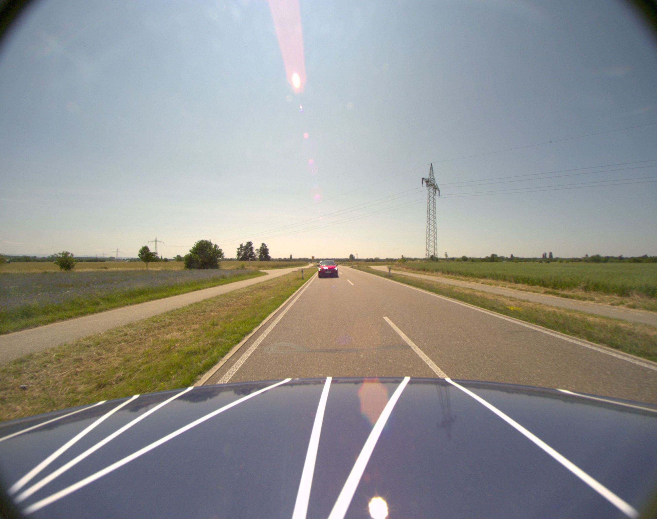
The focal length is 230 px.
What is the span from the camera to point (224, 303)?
9718mm

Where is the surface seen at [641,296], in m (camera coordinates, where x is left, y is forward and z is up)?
(-11.89, 8.79, -1.31)

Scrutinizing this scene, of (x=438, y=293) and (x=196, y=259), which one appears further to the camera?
(x=196, y=259)

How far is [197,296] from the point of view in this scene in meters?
12.5

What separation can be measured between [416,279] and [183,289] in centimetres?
1640

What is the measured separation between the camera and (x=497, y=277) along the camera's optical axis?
16.4 m

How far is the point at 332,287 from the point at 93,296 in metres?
11.0

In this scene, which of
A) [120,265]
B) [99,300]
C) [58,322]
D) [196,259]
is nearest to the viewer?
[58,322]

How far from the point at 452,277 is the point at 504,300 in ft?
33.0

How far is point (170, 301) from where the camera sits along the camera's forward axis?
36.7 feet

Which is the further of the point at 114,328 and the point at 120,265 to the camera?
the point at 120,265

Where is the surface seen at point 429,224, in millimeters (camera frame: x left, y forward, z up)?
(-28259, 65338, 10671)

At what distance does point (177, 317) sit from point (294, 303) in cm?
390

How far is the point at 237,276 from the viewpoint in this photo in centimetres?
2347

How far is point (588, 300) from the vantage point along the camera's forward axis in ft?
29.5

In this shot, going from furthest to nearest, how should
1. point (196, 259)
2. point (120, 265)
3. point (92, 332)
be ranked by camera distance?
point (120, 265) → point (196, 259) → point (92, 332)

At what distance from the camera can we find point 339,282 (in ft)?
54.8

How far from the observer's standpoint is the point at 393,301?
8948mm

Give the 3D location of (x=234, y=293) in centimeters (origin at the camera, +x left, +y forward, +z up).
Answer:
(524, 1273, -171)

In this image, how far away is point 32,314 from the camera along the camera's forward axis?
7.14 meters

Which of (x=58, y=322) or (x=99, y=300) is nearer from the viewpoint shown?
(x=58, y=322)

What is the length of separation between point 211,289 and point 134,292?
4848 mm

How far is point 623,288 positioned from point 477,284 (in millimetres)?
6427
